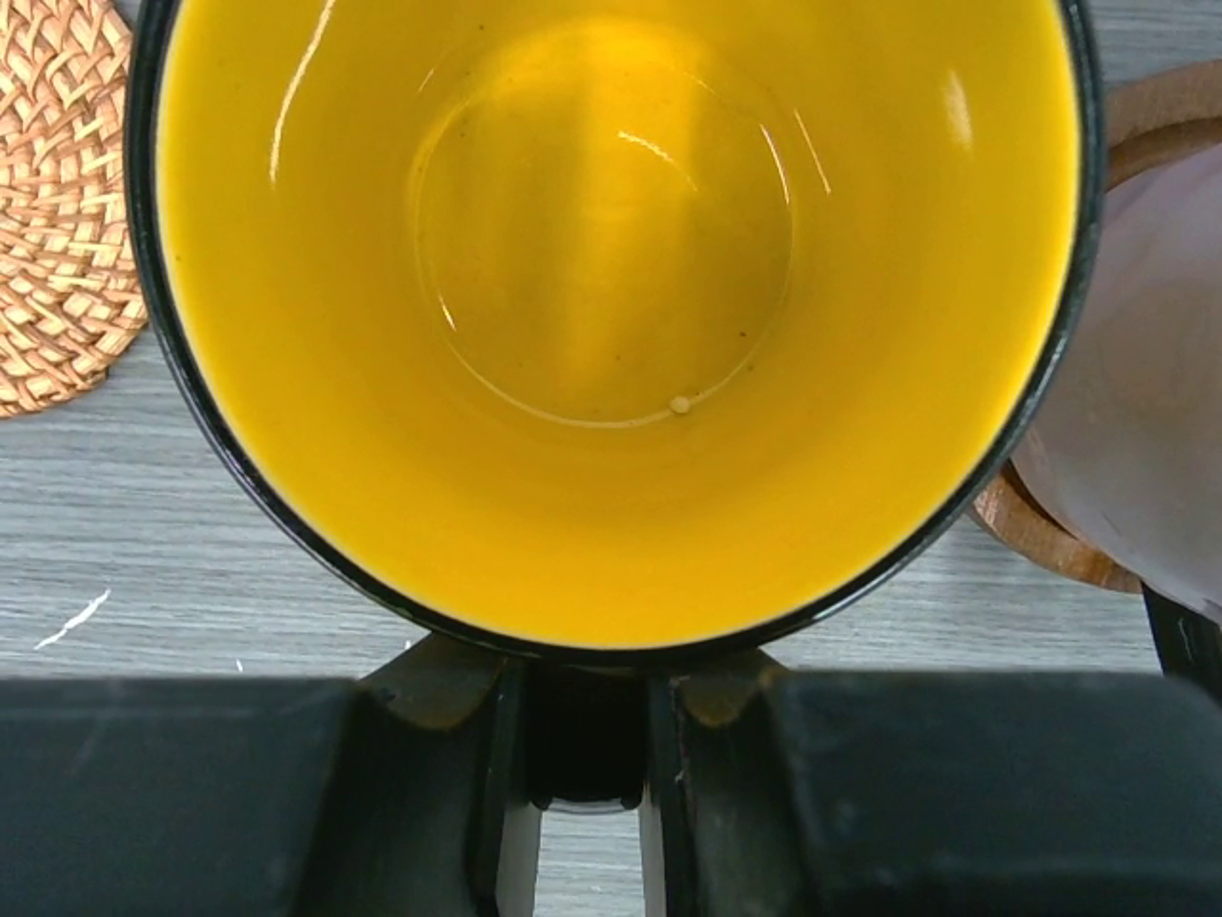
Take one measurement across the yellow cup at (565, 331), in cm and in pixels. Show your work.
Actual span ≈ 8.8 cm
Edge pixels: (161, 331), (1066, 331)
Span in pixels = 1066 - 161 = 905 px
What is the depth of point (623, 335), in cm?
14.9
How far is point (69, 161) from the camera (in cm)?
15.7
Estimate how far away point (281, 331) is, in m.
0.088
